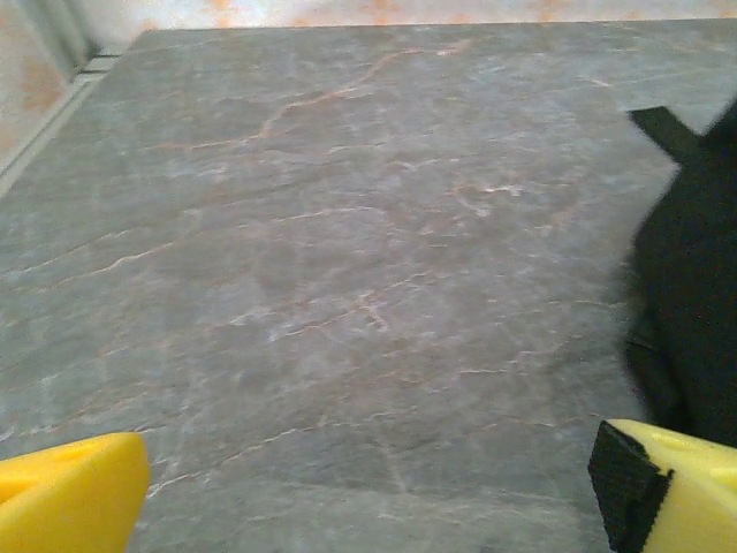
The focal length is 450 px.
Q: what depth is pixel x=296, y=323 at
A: 0.199m.
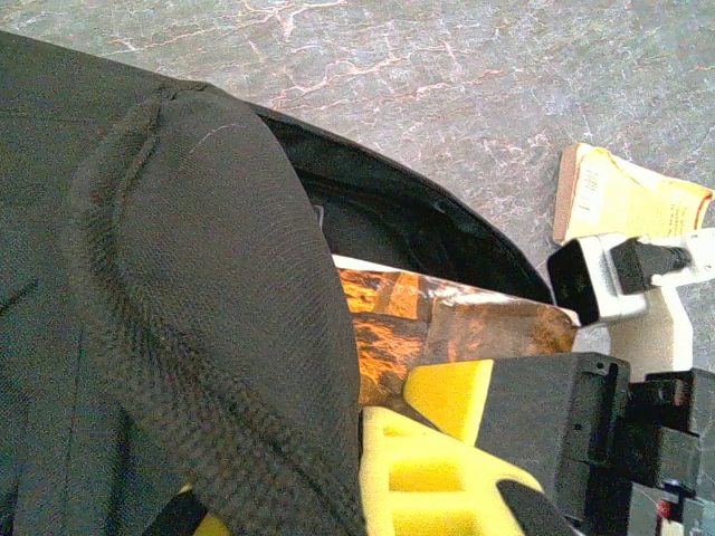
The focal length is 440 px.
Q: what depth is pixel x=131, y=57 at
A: 0.359m.
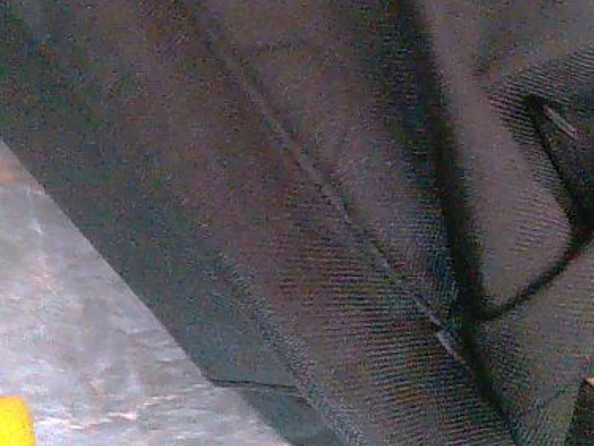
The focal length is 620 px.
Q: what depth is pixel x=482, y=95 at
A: 0.127m.
